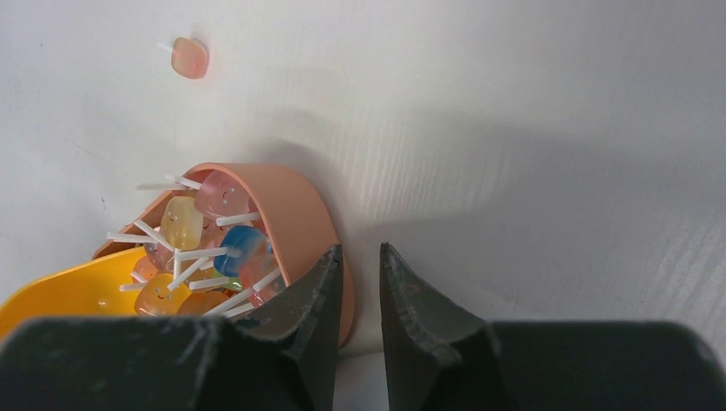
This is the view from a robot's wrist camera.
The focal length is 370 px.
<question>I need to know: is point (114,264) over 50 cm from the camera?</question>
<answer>nope</answer>
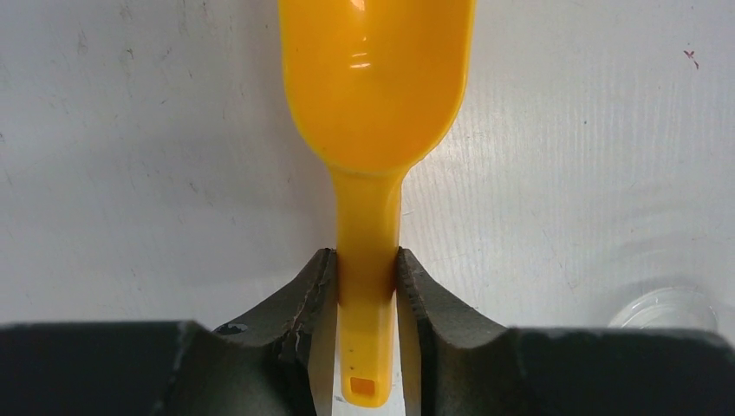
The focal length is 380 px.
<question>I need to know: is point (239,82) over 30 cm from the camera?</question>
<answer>nope</answer>
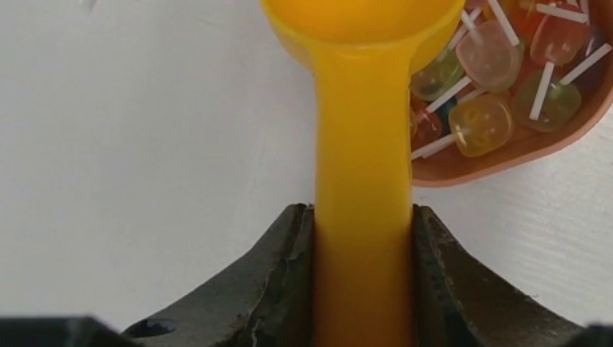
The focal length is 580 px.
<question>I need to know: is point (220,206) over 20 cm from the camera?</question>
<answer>yep</answer>
